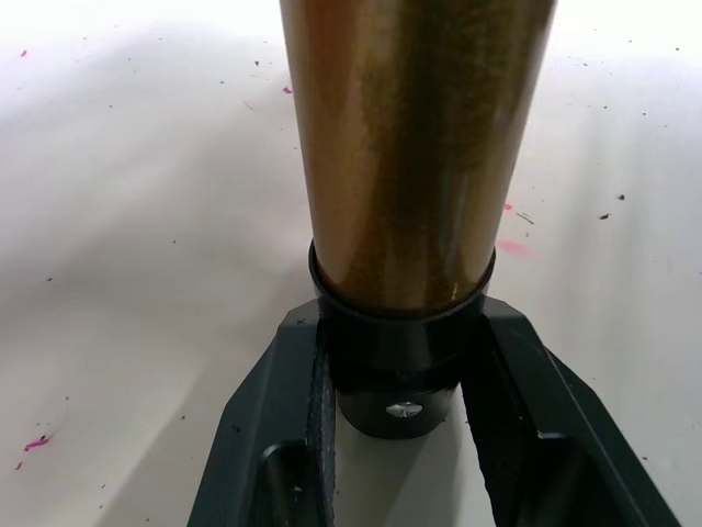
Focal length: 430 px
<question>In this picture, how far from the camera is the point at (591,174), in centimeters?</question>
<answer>It's roughly 15.1 cm from the lens.</answer>
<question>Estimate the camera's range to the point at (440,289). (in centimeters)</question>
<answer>Maybe 6.1 cm.</answer>
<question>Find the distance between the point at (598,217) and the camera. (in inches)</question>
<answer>The point at (598,217) sits about 5.4 in away.</answer>
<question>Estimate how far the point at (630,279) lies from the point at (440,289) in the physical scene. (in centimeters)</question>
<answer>approx 9.0 cm</answer>
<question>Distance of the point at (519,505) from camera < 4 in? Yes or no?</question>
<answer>yes</answer>
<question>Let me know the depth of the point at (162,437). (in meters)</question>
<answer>0.095 m from the camera.</answer>
